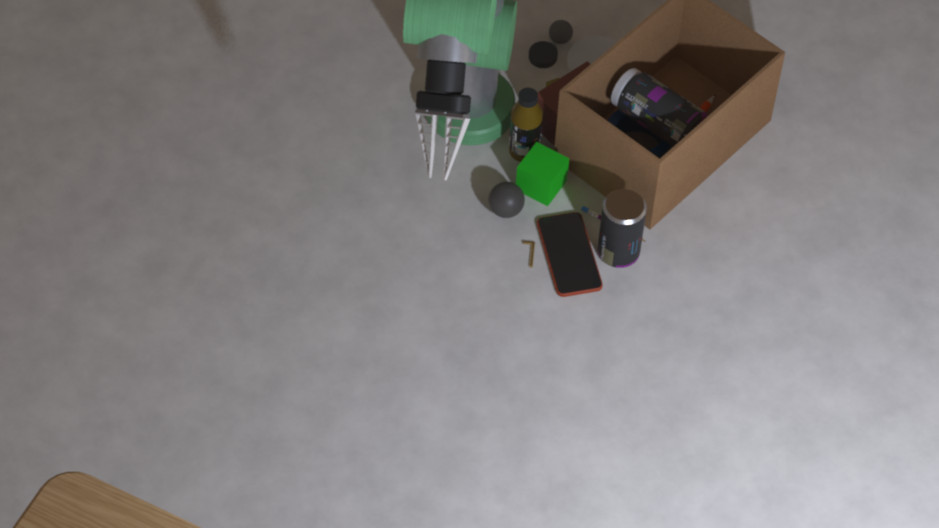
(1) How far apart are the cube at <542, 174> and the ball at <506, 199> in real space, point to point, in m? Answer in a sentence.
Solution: The segment joining the cube at <542, 174> and the ball at <506, 199> has a length of 0.07 metres.
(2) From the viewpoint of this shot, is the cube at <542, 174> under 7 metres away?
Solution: yes
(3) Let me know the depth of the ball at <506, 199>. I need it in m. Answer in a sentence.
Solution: Seen from the camera, the ball at <506, 199> lies at a depth of 3.65 metres.
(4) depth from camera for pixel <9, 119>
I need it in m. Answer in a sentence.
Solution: The range from the camera to pixel <9, 119> is 3.78 metres.
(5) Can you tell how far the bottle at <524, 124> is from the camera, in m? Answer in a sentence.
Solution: The distance between the camera and the bottle at <524, 124> comes out to 3.68 metres.
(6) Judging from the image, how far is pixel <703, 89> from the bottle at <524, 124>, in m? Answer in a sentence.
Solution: distance from pixel <703, 89> to the bottle at <524, 124> is roughly 0.35 metres
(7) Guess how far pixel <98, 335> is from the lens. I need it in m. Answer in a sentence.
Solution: Relative to the camera, pixel <98, 335> sits at a depth of 3.55 metres.
